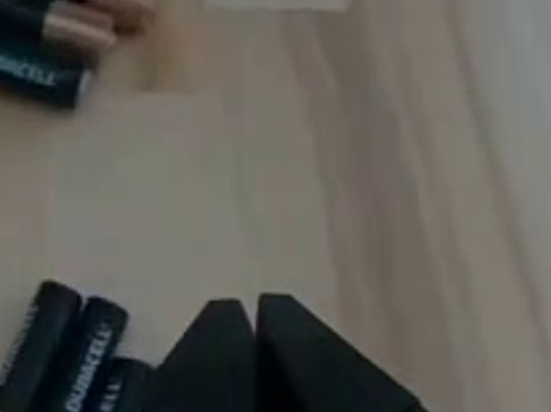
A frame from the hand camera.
<question>If you measured straight from the spot at pixel (424, 314) to the spot at pixel (509, 182) with a ruler, what would you get? Round it. Answer in a sentence.</question>
<answer>The estimated distance from the spot at pixel (509, 182) to the spot at pixel (424, 314) is 2 in.</answer>
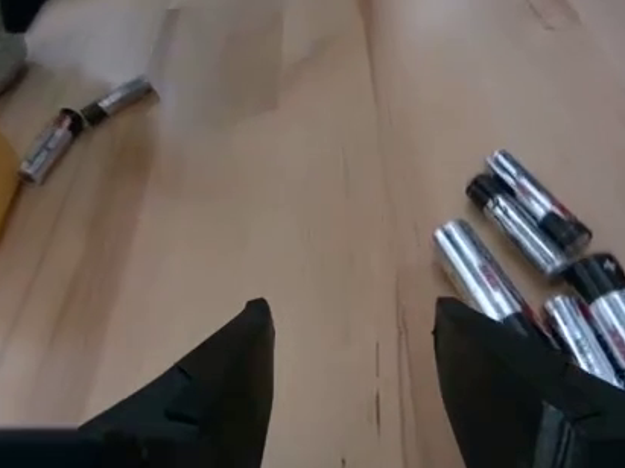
<question>If you measured straight from the spot at pixel (598, 207) to the spot at pixel (163, 34) with a ruler, what would you get? Round it. Answer in a sentence.</question>
<answer>The estimated distance from the spot at pixel (163, 34) to the spot at pixel (598, 207) is 11 in.</answer>
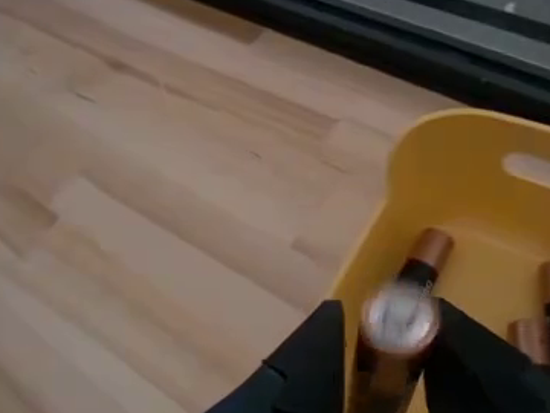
<question>If you measured straight from the spot at pixel (197, 91) to the spot at pixel (396, 207) with a ruler, what would you get? Round it. Answer in a sentence.</question>
<answer>The estimated distance from the spot at pixel (396, 207) to the spot at pixel (197, 91) is 6 in.</answer>
